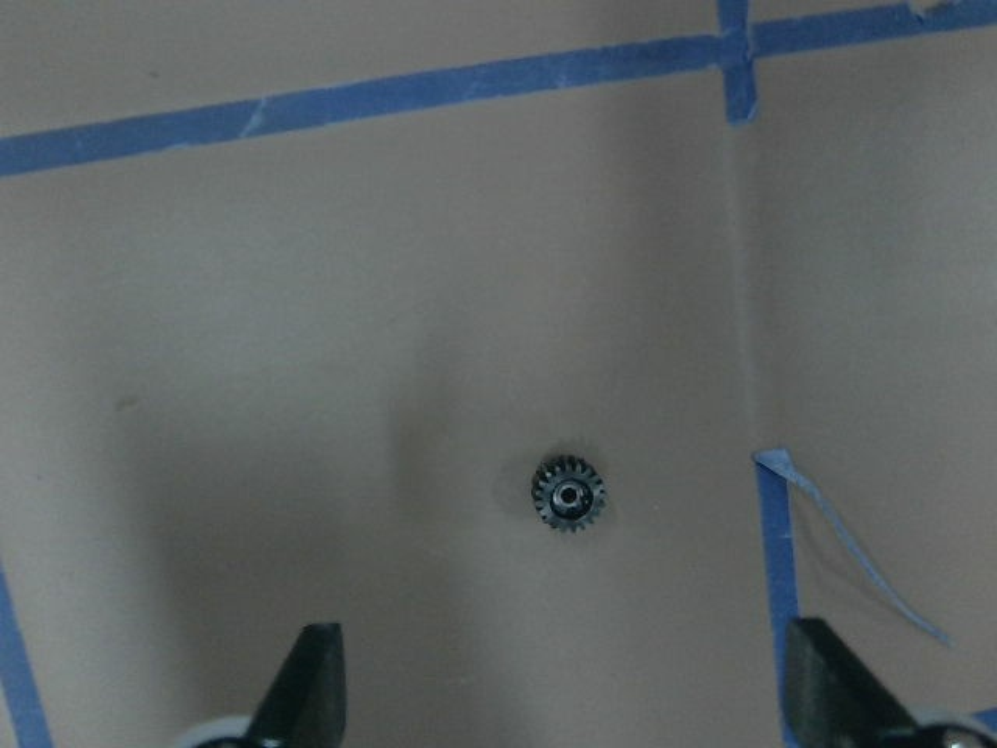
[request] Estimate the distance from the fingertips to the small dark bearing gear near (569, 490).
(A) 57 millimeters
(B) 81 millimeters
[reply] A
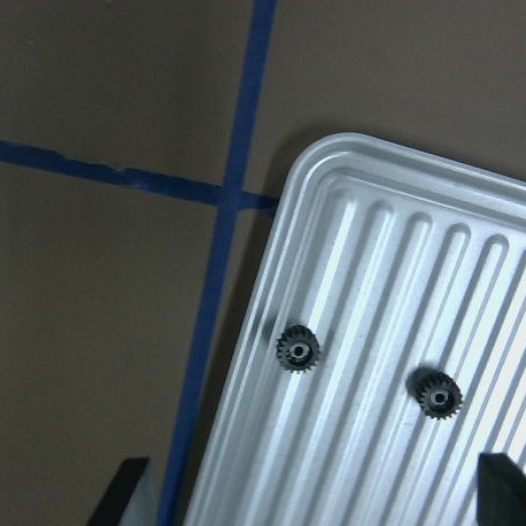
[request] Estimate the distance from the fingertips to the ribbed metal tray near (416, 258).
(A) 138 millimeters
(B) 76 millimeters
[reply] A
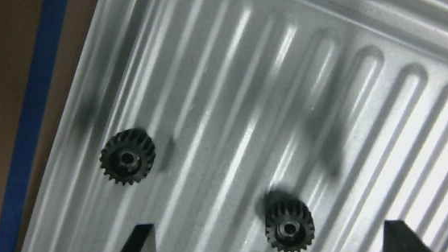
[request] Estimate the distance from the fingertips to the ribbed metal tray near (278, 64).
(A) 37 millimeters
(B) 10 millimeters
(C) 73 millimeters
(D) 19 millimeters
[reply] C
